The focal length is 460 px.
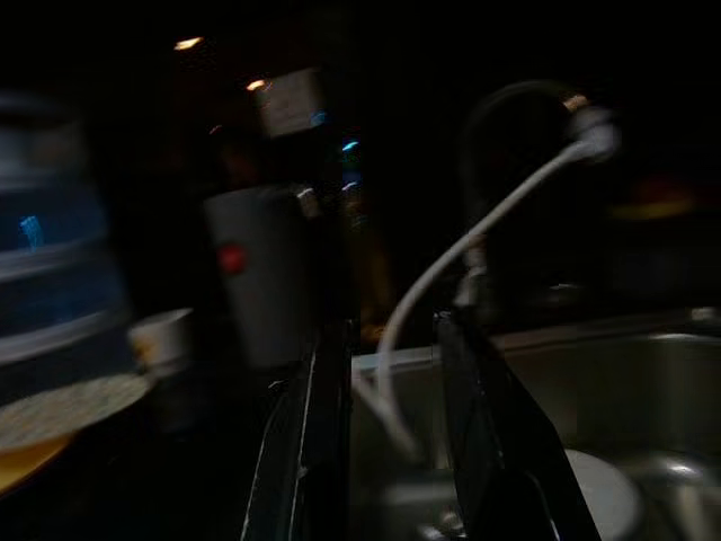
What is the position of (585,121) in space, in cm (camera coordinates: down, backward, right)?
(-15.2, -49.3, 24.3)

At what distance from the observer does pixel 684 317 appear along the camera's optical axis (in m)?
0.561

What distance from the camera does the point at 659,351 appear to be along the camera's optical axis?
0.547 meters

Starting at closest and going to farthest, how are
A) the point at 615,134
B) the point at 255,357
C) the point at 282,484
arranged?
the point at 282,484
the point at 615,134
the point at 255,357

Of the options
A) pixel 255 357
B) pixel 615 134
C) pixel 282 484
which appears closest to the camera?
pixel 282 484

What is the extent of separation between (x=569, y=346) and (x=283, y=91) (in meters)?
0.528

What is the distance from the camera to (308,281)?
2.042 ft

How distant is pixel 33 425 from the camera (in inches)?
19.42

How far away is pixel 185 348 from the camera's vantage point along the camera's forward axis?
674 mm

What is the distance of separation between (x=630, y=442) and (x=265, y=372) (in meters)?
0.475

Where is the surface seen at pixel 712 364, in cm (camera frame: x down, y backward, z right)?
(11.5, -50.8, 39.4)

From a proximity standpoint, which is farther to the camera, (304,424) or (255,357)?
(255,357)

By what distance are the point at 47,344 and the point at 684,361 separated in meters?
0.775

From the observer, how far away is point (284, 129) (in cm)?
68.7

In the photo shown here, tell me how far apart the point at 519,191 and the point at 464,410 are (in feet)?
1.545

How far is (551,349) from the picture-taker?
0.571 metres

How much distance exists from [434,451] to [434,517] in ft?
0.259

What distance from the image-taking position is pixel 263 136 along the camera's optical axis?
27.38 inches

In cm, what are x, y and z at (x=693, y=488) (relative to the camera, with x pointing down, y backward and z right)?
(25.8, -51.8, 37.9)

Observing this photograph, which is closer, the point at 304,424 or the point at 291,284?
the point at 304,424

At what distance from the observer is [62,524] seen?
349 millimetres

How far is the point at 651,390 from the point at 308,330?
435mm
